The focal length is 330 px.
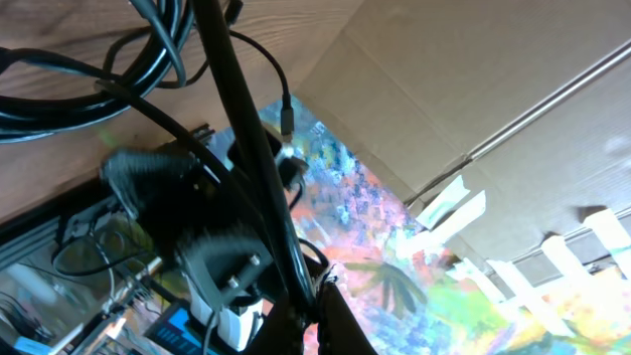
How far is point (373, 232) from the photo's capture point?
1.03m

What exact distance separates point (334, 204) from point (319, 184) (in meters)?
0.08

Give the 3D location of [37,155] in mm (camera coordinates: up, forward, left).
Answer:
(18, 261, 223)

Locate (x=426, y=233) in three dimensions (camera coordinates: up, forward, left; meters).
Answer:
(-0.166, 0.955, -0.325)

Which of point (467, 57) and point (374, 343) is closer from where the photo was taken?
point (467, 57)

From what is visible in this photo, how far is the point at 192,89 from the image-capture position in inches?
15.19

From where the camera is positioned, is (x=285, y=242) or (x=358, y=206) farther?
(x=358, y=206)

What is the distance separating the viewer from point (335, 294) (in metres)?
0.08

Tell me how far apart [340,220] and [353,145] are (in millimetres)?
279

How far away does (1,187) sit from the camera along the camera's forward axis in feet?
0.84

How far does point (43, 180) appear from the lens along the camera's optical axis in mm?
291

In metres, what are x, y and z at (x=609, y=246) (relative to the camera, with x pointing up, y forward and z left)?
(-0.167, 0.769, -0.704)

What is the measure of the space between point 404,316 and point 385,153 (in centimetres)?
63.2

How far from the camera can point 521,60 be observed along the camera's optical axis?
66.2cm

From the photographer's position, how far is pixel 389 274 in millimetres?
1082

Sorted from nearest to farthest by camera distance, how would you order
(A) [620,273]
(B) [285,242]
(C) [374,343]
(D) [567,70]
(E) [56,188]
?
(B) [285,242] < (E) [56,188] < (D) [567,70] < (A) [620,273] < (C) [374,343]

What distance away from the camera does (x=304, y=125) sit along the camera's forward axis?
94.1 cm

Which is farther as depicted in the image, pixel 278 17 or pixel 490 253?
pixel 490 253

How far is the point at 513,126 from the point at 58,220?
82.3 cm

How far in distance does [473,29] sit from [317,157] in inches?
19.99

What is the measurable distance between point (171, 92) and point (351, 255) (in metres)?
0.89

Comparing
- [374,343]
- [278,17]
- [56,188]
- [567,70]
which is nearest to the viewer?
[56,188]

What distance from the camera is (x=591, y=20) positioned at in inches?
23.37
